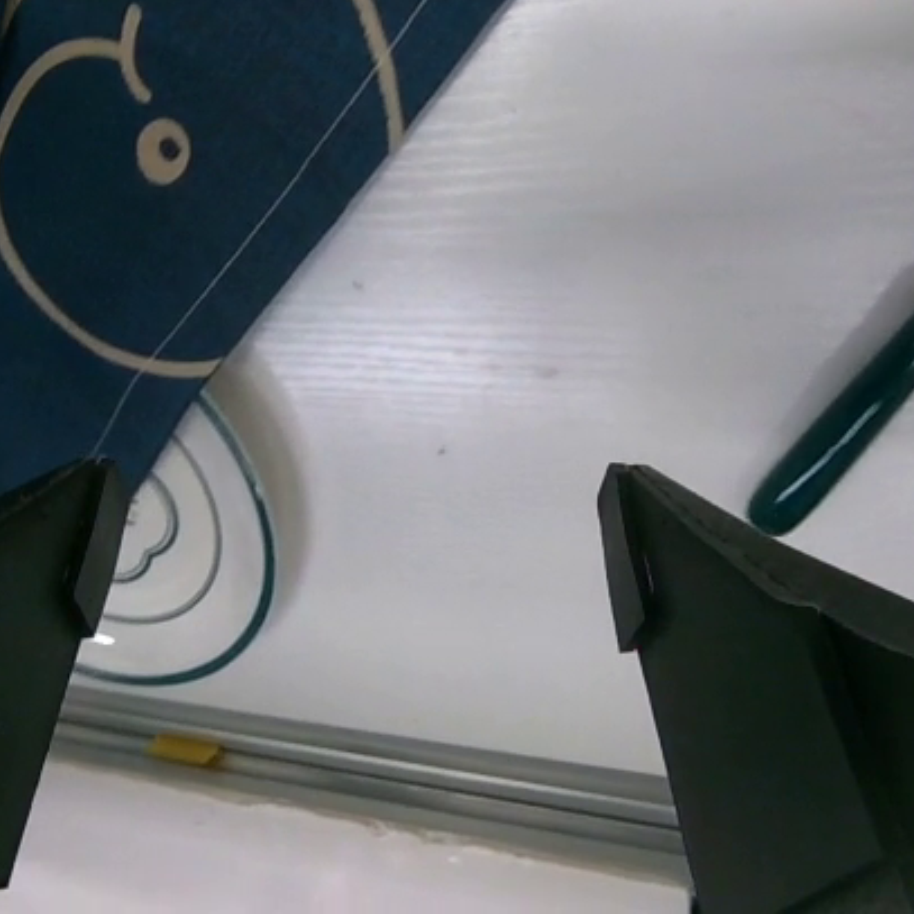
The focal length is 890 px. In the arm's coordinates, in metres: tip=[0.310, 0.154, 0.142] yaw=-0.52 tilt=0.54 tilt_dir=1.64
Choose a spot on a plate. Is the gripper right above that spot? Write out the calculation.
Plate: at (189, 593)
Going straight down, the gripper lands at: (512, 263)
Error right in the picture: about -0.122 m
Error up in the picture: about -0.151 m
Picture right, in the arm's axes = (cos(yaw), sin(yaw)) = (cos(-0.52), sin(-0.52)) = (0.868, -0.497)
Picture up, in the arm's axes = (-sin(yaw), cos(yaw)) = (0.497, 0.868)
Move = error right * picture right + error up * picture up = -0.122 * (0.868, -0.497) + (-0.151) * (0.497, 0.868) = (-0.181, -0.070) m
Target = tip + move = (0.310, 0.154) + (-0.181, -0.070) = (0.129, 0.084) m
Length of the move = sqrt((-0.181)^2 + (-0.070)^2) = 0.194 m
Lined up (within 0.02 m)? 0.194 >= 0.02, so no
